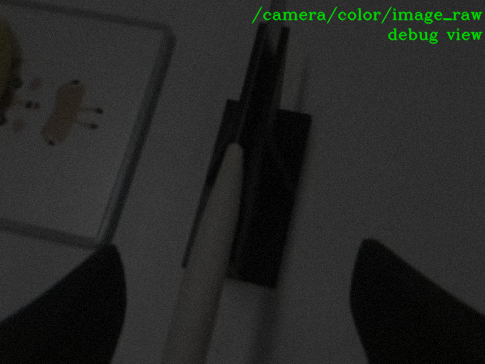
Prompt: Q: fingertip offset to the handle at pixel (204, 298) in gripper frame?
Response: It needs 1.6 cm left, 5.4 cm down and 5.7 cm forward.

